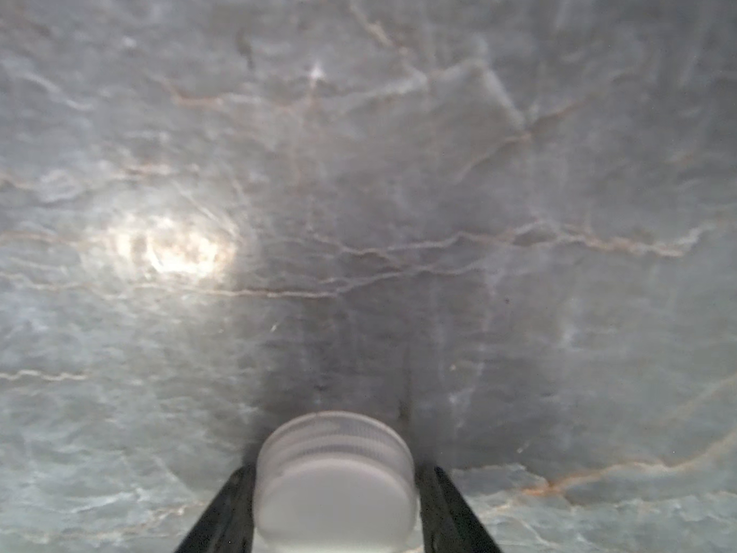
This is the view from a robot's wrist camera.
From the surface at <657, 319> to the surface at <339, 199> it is 3 in.
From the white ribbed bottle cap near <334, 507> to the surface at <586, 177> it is 3 in.
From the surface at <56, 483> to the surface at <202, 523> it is 2 in.
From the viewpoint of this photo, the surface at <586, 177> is 3 in away.
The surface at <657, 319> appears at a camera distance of 3 in.
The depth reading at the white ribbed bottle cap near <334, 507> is 3 in.
